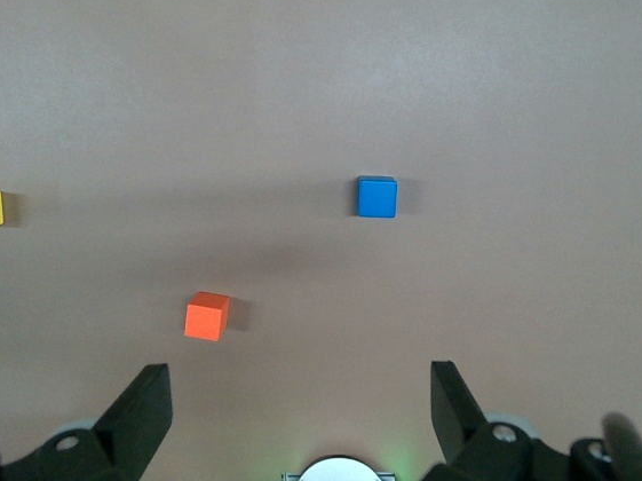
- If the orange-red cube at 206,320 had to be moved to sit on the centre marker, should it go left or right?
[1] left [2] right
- [2] right
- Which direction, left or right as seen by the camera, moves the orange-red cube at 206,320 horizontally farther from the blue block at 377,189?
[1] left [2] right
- [1] left
